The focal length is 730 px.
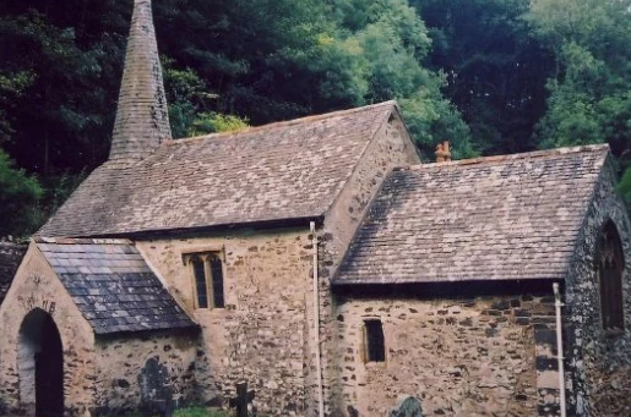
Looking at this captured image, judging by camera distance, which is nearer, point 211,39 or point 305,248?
point 305,248

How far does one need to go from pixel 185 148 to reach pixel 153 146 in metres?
1.61

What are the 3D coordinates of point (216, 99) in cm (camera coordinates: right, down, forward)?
(-361, -396, 2649)

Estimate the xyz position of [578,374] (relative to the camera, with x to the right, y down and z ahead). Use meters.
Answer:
(4.05, 2.56, 11.24)

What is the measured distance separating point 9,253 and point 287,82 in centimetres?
1307

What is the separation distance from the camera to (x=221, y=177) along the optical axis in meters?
15.8

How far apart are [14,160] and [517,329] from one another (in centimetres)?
1282

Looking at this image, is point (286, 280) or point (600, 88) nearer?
point (286, 280)

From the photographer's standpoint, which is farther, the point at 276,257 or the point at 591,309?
the point at 276,257

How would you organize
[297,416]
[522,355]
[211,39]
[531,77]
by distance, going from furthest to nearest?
[531,77], [211,39], [297,416], [522,355]

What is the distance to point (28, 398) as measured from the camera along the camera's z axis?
13994mm

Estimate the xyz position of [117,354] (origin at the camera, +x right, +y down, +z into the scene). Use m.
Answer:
(-3.66, 2.69, 13.43)

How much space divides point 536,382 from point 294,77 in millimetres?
17986

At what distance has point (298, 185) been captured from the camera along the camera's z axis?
47.3ft

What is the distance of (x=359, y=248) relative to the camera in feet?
45.0

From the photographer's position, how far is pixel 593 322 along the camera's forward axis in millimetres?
11990

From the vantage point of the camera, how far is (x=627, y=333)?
12988 mm

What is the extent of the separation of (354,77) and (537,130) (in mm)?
8492

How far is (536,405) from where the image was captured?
11.3 metres

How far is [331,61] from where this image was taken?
26906 mm

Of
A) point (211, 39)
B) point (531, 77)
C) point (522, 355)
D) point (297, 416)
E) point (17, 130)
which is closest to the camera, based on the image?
point (522, 355)

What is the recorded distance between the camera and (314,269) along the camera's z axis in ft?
44.2

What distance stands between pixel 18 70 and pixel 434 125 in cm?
1964
